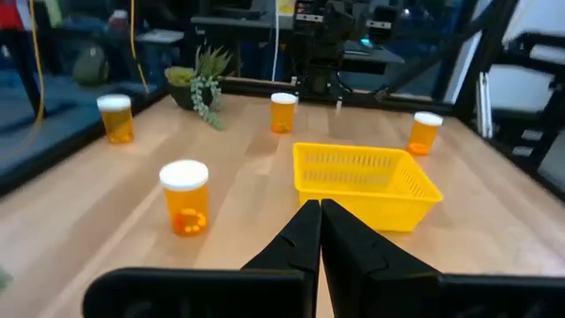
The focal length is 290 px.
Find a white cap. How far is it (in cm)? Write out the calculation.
Location: (183, 176)
Edges: (159, 175), (207, 175)
Apparent size = 207 - 159 = 48 px
Actual size ≈ 4.5 cm
Depth = focal length × actual size / apparent size = 290 × 4.5 / 48 = 27.2 cm
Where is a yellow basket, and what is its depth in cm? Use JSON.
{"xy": [372, 177], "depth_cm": 39.3}
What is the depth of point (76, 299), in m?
0.22
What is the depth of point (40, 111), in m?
2.34
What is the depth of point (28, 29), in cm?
179.2
